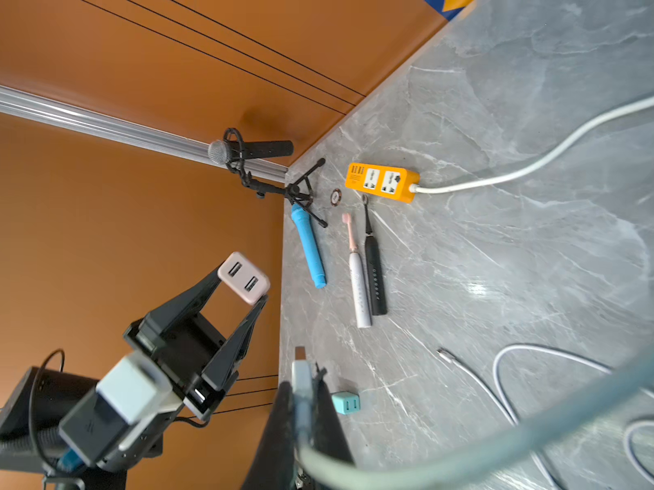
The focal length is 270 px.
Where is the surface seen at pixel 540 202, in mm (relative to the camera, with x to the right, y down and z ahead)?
(237, -45, 329)

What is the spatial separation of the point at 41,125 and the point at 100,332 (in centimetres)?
49.1

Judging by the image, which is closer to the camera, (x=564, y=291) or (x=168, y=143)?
(x=564, y=291)

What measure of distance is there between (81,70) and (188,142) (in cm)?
27.6

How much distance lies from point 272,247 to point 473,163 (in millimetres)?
654

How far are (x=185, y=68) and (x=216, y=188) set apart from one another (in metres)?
0.349

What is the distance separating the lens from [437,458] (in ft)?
1.199

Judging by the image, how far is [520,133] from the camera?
353 millimetres

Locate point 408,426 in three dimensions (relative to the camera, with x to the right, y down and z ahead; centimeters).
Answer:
(12.3, 25.8, 43.8)

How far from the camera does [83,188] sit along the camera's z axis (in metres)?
0.635

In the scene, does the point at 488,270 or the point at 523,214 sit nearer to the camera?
the point at 523,214

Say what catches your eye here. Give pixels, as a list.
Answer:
- cable plug [299,360]

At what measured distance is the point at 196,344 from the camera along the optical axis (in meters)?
0.249

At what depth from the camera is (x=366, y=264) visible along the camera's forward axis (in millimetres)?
519

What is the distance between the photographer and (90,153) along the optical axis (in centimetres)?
65.2

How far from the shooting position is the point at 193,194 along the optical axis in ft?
2.586

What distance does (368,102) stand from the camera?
0.594 meters

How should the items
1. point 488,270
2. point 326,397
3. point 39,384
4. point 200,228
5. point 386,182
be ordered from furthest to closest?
point 200,228
point 386,182
point 488,270
point 39,384
point 326,397
